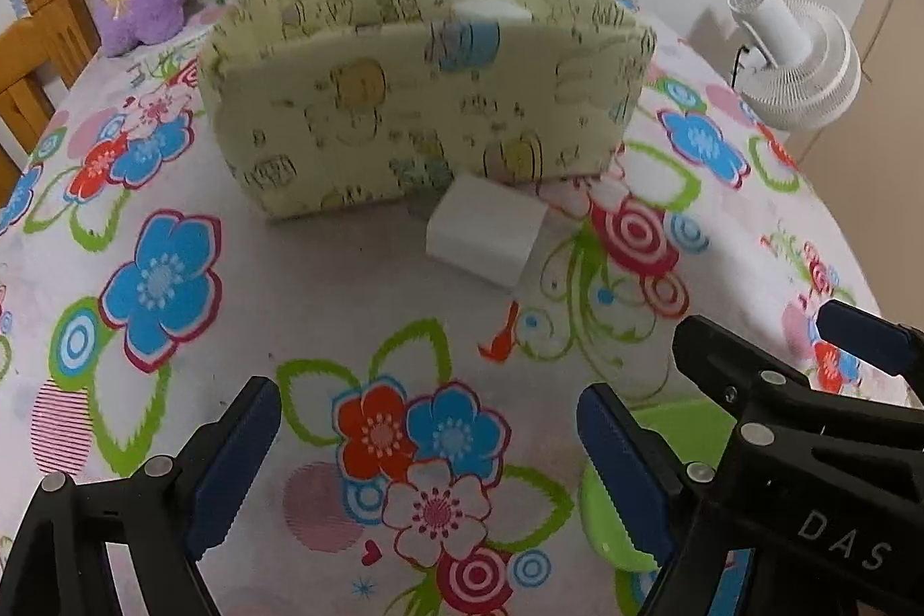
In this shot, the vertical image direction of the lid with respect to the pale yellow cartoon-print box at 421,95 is down.
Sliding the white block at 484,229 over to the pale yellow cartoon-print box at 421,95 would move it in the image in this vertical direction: up.
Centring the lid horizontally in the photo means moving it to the left.
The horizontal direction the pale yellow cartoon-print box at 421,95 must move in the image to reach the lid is right.
